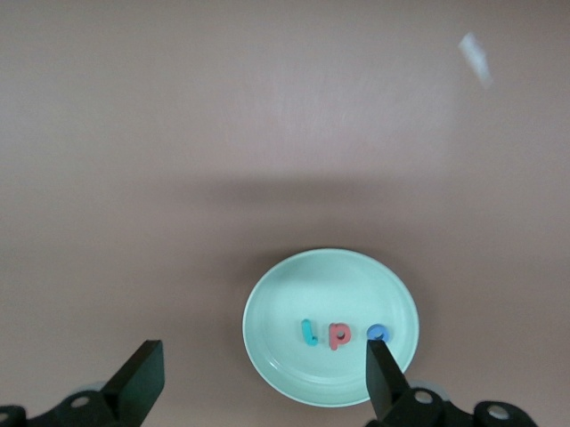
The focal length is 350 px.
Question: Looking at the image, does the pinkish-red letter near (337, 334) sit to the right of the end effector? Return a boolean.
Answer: true

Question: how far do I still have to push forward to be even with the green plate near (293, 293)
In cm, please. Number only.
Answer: 23.7

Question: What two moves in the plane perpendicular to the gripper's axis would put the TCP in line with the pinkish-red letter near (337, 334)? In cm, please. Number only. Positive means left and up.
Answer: (-6.8, -9.9)

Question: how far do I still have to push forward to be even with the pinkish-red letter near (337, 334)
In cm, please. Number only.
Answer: 23.8

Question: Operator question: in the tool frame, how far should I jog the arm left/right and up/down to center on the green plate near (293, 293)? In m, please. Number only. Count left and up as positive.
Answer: (-0.017, -0.047)

